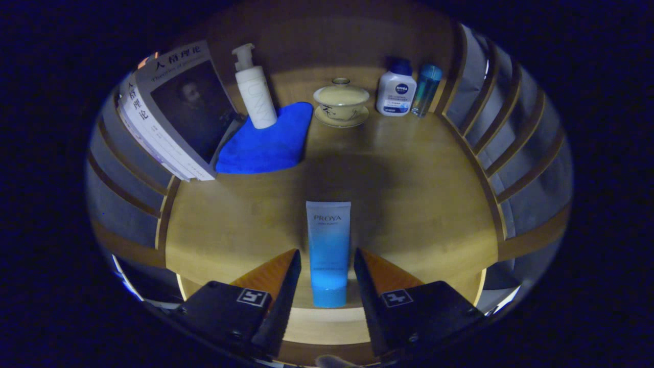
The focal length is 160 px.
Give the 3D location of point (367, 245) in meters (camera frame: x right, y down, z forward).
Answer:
(0.036, 0.066, 0.150)

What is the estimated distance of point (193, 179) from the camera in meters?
0.21

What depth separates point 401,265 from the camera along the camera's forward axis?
13.5cm

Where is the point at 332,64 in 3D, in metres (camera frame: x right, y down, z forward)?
(0.002, -0.216, 0.182)

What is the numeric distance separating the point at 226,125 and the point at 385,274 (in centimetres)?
32.5

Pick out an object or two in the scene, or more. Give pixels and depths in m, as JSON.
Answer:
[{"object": "blue cloth", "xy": [265, 143], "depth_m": 0.215}, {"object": "tube", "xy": [328, 253], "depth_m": 0.117}]

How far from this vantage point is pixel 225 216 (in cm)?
17.3

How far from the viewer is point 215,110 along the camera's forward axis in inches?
7.42

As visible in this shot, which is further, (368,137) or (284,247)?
(368,137)

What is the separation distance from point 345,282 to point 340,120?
22.7 centimetres

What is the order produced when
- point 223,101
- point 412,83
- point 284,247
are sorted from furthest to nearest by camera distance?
point 223,101
point 412,83
point 284,247

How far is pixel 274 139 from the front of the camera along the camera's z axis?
218 mm

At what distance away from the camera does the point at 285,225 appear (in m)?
0.17

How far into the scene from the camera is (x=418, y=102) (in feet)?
0.77

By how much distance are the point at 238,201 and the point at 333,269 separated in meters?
0.15

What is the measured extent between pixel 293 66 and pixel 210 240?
309mm

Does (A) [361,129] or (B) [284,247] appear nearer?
(B) [284,247]

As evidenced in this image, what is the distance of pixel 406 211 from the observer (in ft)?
0.54
